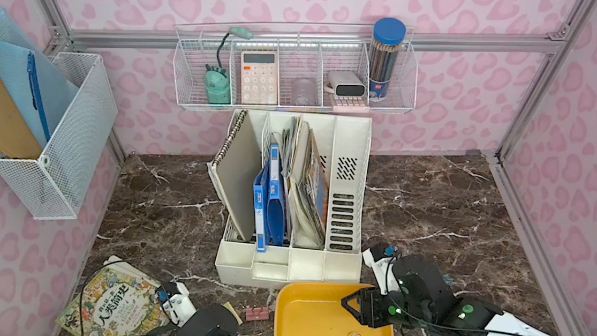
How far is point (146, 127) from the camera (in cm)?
119.4
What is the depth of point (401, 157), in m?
1.231
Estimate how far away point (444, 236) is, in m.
1.044
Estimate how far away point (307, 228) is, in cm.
97.9
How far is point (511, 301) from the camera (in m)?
0.930
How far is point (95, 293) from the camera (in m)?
0.942
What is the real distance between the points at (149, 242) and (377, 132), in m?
0.718
